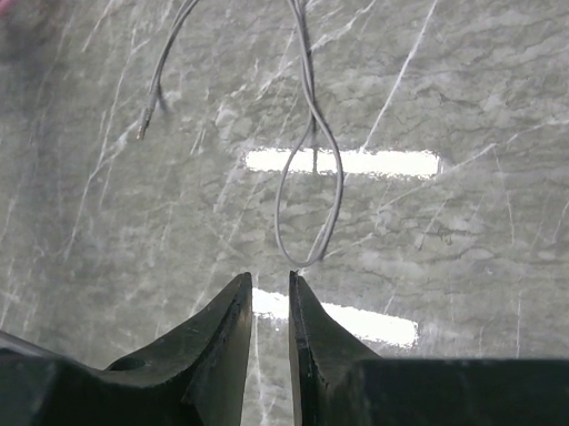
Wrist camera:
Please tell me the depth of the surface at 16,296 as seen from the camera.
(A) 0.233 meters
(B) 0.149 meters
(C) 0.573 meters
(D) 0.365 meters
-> (C)
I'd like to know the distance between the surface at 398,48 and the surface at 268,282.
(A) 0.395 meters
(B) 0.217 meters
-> (B)
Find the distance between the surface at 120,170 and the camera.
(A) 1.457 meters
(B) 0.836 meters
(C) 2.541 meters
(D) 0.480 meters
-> (D)
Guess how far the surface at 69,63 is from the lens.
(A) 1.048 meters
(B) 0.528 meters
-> (B)
